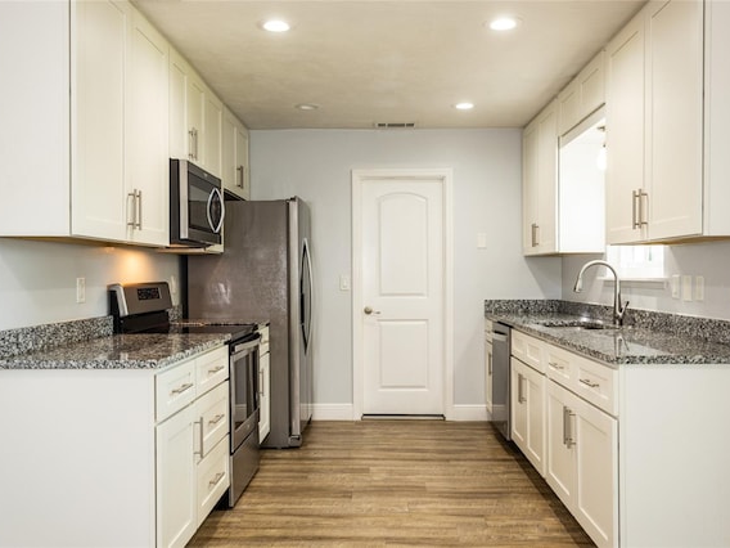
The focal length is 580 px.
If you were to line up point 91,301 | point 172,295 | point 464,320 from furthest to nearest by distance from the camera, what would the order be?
point 464,320, point 172,295, point 91,301

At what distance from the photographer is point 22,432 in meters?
2.12

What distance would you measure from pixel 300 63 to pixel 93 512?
7.97 feet

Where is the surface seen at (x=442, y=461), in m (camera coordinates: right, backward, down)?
(0.50, -3.74, 1.20)

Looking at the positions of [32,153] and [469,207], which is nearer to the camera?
[32,153]

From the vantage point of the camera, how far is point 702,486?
6.93 ft

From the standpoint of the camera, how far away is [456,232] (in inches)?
188

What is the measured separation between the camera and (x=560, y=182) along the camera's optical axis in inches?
151

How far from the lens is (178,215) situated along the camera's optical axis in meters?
3.03

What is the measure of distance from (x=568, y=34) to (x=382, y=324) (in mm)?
2721

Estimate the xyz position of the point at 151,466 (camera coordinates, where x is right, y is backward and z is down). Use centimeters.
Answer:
(-77, -212, 69)

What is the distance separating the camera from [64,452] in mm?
2119

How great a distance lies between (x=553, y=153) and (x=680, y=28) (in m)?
1.71

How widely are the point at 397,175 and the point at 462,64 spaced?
5.10ft

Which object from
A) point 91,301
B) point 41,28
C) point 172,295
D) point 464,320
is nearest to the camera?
point 41,28

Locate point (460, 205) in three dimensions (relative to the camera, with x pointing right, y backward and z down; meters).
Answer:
(0.79, -4.78, -0.56)

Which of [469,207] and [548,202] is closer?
[548,202]

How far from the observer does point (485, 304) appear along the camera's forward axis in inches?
188

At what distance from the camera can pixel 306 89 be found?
3.73 m

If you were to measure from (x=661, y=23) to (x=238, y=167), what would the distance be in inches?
116

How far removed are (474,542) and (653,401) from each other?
1065 millimetres

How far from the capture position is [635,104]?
8.61 feet

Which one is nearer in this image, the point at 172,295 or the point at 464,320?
the point at 172,295
